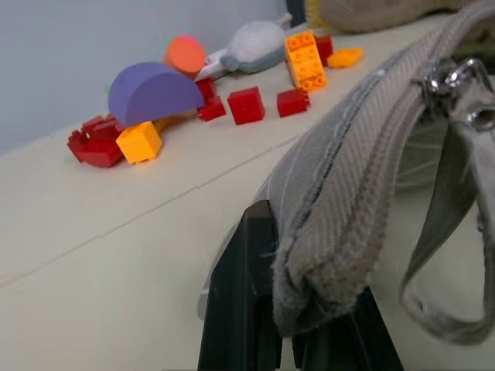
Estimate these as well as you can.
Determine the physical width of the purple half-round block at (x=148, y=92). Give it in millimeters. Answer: Around 60 mm.
